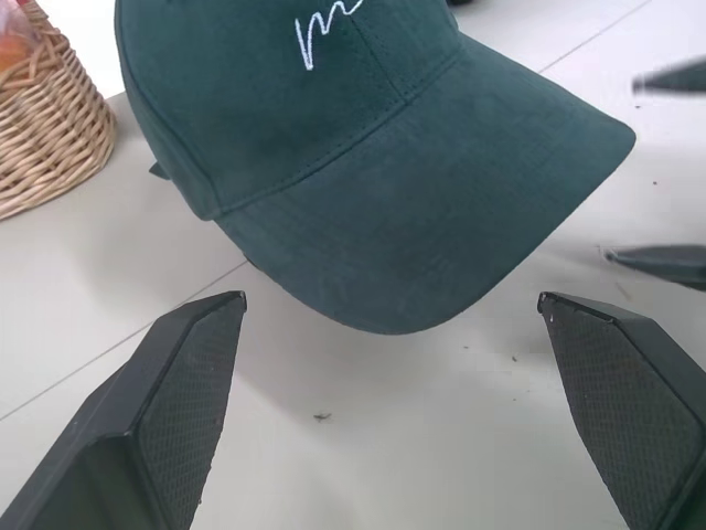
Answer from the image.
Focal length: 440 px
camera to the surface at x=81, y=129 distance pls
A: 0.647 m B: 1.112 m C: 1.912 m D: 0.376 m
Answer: D
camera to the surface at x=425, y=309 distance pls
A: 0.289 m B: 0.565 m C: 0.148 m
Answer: C
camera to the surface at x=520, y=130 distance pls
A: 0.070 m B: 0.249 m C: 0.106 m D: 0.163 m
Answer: D
